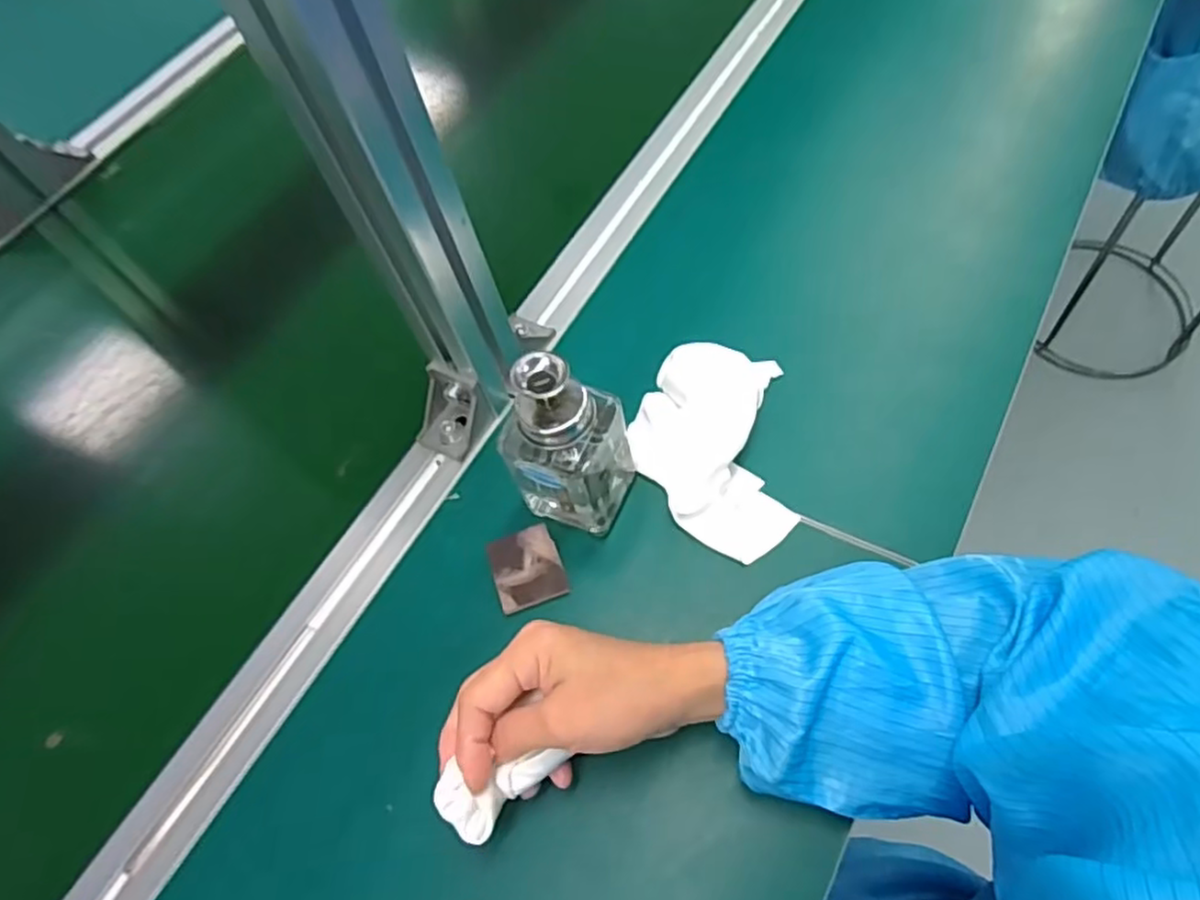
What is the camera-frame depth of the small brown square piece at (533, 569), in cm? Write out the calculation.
Edges: (510, 534), (537, 606)
Real span across the view ≈ 4.5 cm
Span in pixels = √((537 − 510)² + (606 − 534)²) = 77 px
Focal length ≈ 700 px
Depth = focal length × real span ÷ span in pixels = 700 × 4.5 ÷ 77 = 40.9 cm
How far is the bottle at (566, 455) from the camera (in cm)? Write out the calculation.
Edges: (554, 351), (554, 523)
Real span across the view ≈ 9.3 cm
Span in pixels = 523 − 351 = 172 px
Depth = focal length × real span ÷ span in pixels = 700 × 9.3 ÷ 172 = 37.8 cm
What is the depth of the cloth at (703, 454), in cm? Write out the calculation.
Edges: (712, 342), (714, 551)
Real span across the view ≈ 12.9 cm
Span in pixels = √((714 − 712)² + (551 − 342)²) = 209 px
Depth = focal length × real span ÷ span in pixels = 700 × 12.9 ÷ 209 = 43.2 cm
